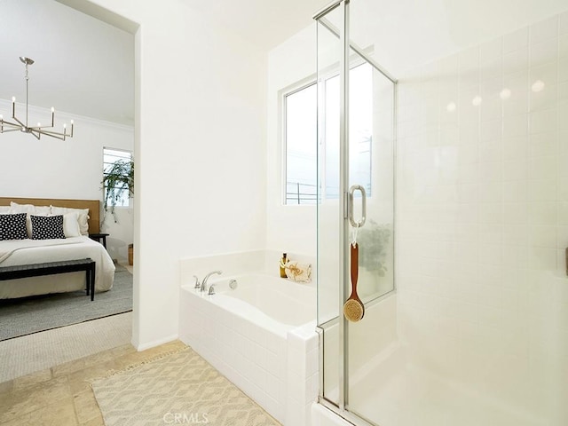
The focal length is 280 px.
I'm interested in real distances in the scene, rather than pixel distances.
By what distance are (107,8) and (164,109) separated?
70 cm

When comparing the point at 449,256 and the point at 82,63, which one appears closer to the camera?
the point at 449,256

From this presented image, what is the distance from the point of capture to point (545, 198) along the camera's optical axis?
132 cm

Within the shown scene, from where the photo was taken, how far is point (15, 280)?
2924 millimetres

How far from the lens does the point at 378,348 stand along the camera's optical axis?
1549mm

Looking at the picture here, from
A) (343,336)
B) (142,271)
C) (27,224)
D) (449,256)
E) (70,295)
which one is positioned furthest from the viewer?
(27,224)

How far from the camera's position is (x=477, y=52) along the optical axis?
5.06 ft

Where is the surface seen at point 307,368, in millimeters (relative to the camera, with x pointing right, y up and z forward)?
(105, -693, 1238)

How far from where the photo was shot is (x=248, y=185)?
9.05ft

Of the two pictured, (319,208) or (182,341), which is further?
(182,341)

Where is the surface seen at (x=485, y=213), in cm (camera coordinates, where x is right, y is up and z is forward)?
(109, 0, 151)

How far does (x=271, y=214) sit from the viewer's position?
9.39ft

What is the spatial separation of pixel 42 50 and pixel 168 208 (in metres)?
2.60

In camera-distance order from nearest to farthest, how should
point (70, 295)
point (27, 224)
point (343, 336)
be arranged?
1. point (343, 336)
2. point (70, 295)
3. point (27, 224)

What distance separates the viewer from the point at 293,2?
2.21 meters

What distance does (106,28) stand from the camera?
2725 mm

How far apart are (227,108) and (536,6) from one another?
213 centimetres

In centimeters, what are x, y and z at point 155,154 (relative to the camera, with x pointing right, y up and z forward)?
(-96, 44, 209)

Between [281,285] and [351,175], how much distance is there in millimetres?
1392

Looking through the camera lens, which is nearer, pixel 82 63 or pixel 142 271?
pixel 142 271

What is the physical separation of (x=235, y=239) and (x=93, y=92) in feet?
11.4

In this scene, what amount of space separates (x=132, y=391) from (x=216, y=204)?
1446 mm

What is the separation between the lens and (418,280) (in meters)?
1.78
